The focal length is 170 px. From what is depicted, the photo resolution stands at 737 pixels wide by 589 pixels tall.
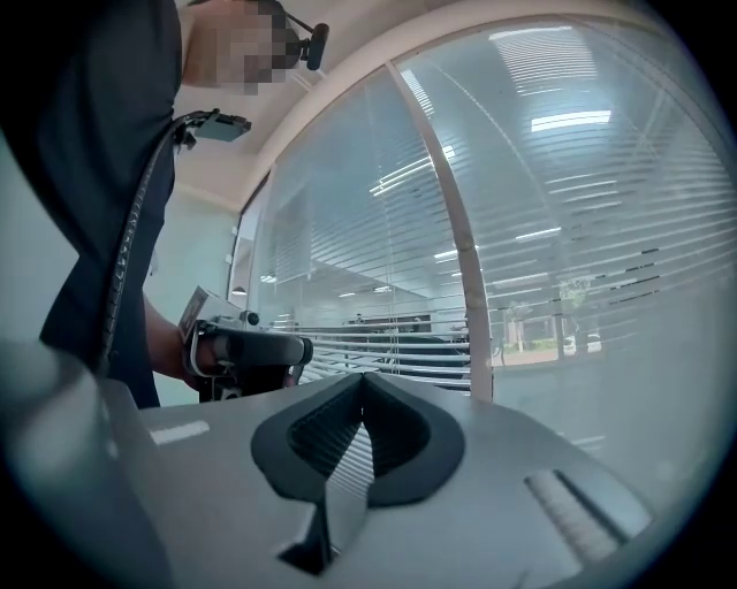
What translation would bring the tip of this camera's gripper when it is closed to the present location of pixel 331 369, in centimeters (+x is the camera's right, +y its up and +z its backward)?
(-9.3, -18.0, -35.9)

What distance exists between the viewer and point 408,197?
0.402 metres

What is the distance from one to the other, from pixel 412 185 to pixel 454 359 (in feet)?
1.342

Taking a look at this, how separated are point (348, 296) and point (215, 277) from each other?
1.994m

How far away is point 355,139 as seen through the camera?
58.5cm

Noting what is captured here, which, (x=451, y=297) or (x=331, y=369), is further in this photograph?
(x=331, y=369)

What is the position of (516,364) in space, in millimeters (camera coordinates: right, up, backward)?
(241, -121, -215)

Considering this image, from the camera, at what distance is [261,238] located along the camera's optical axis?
97.9 cm

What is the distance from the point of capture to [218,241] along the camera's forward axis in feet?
5.529

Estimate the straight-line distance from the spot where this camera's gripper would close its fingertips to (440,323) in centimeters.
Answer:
25.5

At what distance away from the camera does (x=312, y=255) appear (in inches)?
24.06

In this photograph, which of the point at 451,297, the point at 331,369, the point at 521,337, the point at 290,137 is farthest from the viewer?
the point at 290,137

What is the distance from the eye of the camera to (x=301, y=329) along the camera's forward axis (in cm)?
58.7

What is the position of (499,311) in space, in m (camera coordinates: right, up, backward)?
(0.220, -0.038, -0.246)

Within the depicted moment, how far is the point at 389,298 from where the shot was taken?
15.40 inches

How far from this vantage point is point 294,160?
3.132ft

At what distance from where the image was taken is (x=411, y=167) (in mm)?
407

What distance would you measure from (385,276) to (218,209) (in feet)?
8.307

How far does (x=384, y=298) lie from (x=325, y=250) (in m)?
0.290

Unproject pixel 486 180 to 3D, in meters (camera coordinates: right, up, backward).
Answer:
(0.248, 0.224, -0.282)

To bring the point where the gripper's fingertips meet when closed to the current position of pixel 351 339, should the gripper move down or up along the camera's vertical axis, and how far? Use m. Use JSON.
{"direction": "down", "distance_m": 0.080}

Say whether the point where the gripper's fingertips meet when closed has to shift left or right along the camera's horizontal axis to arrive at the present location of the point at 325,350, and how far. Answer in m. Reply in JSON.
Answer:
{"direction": "left", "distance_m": 0.114}

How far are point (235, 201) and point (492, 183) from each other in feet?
9.118

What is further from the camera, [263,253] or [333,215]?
[263,253]

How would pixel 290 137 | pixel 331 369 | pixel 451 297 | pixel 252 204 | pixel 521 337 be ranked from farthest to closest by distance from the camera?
pixel 252 204, pixel 290 137, pixel 331 369, pixel 451 297, pixel 521 337

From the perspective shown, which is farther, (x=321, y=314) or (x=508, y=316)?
(x=321, y=314)

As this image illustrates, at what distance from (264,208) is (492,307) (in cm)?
138.8
